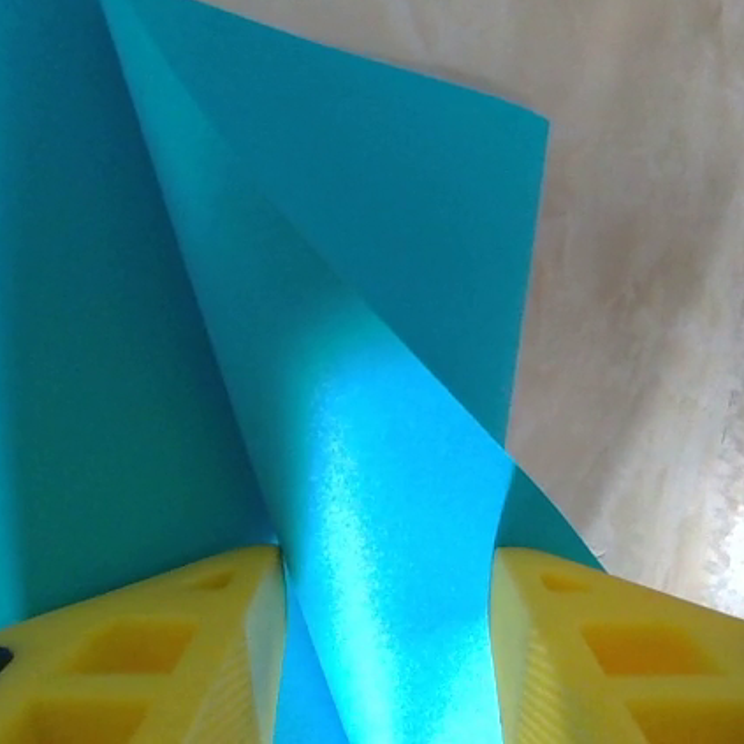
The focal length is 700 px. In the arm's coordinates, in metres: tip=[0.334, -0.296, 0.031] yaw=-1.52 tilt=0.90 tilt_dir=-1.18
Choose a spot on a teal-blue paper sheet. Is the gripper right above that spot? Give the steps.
Teal-blue paper sheet: pixel (245, 238)
Where the gripper would land: (386, 580)
Offset right in the image ≈ -0.017 m
Offset up in the image ≈ 0.046 m
Image right, in the arm's axes = (cos(yaw), sin(yaw)) = (cos(-1.52), sin(-1.52)) = (0.051, -0.999)
Image up, in the arm's axes = (-sin(yaw), cos(yaw)) = (0.999, 0.051)
Move = offset right × image right + offset up × image up = -0.017 × (0.051, -0.999) + 0.046 × (0.999, 0.051) = (0.045, 0.019) m
Target = tip + move = (0.334, -0.296) + (0.045, 0.019) = (0.379, -0.277) m
Distance to move = √(0.045² + 0.019²) = 0.049 m
Lined up (within 0.02 m)? 0.049 ≥ 0.02, so no
